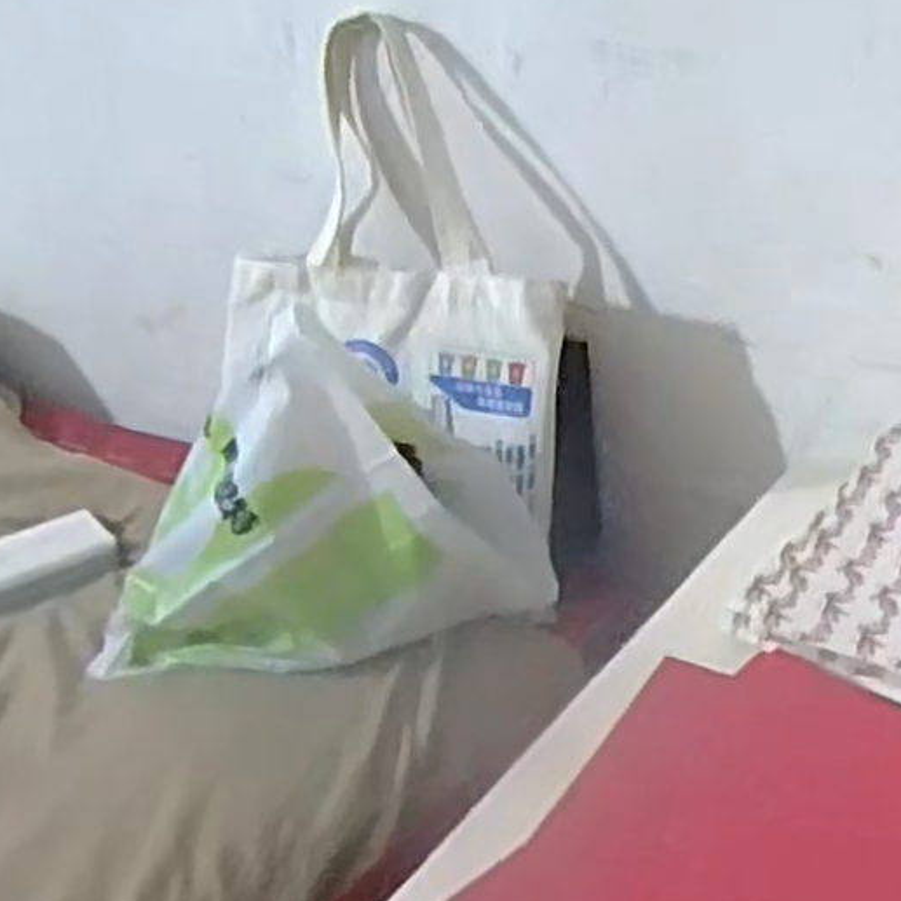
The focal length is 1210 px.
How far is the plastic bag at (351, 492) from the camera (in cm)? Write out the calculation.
Edge pixels: (117, 598), (556, 598)
Real span: about 31.6 cm
Span in the image = 556 - 117 = 439 px
Depth = focal length * real span / span in the image = 1210 * 31.6 / 439 = 87.1 cm
